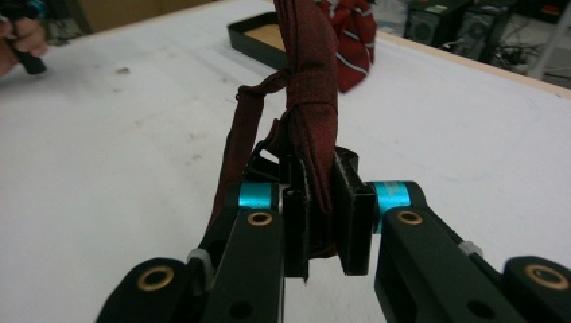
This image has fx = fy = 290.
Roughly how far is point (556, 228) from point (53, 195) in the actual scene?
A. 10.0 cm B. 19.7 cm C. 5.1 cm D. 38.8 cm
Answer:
D
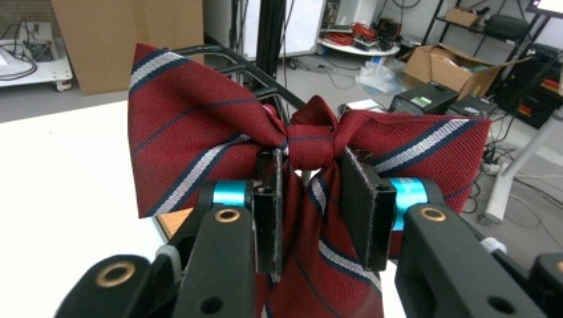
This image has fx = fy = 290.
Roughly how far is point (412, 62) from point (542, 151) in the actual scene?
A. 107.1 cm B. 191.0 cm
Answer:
A
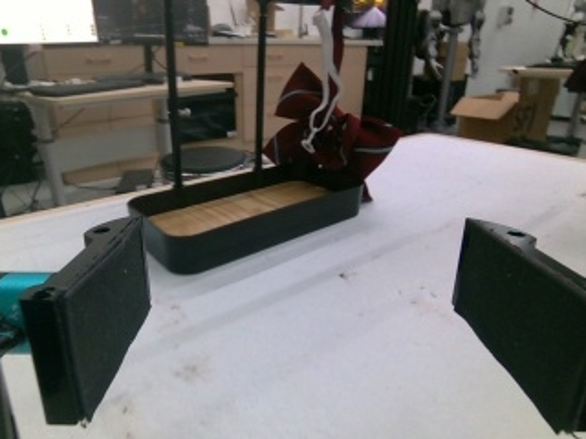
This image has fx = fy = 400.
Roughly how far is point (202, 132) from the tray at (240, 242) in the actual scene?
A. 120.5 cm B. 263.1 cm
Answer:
B
